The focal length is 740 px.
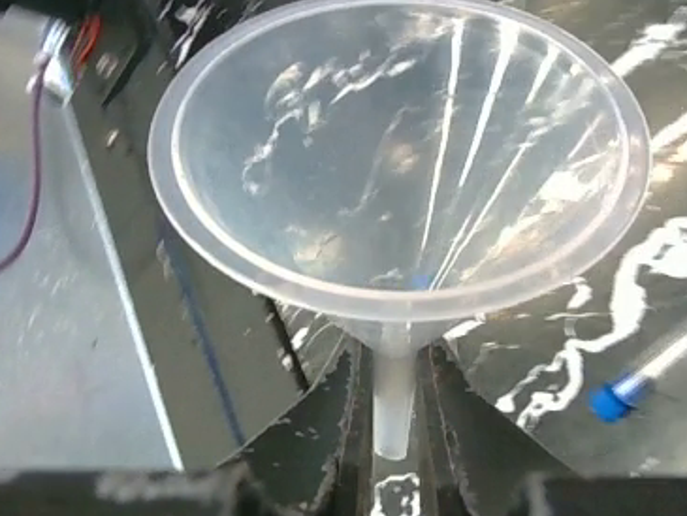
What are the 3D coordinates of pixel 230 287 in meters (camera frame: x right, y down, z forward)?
(-0.068, 0.018, 0.457)

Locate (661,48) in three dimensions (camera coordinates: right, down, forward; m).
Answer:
(0.123, -0.081, 0.275)

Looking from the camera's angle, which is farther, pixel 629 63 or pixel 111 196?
pixel 111 196

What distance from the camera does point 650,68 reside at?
278 mm

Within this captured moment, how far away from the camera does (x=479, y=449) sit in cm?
8.5

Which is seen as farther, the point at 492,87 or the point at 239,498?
the point at 492,87

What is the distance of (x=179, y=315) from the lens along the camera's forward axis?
0.490 m

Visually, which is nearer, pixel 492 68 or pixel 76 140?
pixel 492 68

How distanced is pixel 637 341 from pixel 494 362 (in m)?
0.067

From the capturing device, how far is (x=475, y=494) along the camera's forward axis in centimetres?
7.0

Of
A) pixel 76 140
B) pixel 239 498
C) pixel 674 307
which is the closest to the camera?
pixel 239 498

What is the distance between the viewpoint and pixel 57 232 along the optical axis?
0.626 meters

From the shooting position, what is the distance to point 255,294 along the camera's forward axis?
439 mm

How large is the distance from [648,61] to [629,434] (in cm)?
14.5

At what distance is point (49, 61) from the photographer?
0.659 metres

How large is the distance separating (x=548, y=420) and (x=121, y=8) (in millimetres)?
448

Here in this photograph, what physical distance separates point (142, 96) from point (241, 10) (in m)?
0.115

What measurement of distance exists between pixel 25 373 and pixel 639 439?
1.774 ft

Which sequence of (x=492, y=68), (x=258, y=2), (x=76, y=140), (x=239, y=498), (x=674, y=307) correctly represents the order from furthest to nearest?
(x=76, y=140) > (x=258, y=2) > (x=674, y=307) > (x=492, y=68) > (x=239, y=498)

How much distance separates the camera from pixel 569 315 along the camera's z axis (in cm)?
29.6

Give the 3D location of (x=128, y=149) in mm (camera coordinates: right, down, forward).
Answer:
(-155, -79, 550)

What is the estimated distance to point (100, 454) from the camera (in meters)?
0.551

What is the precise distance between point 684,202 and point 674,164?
0.60 inches
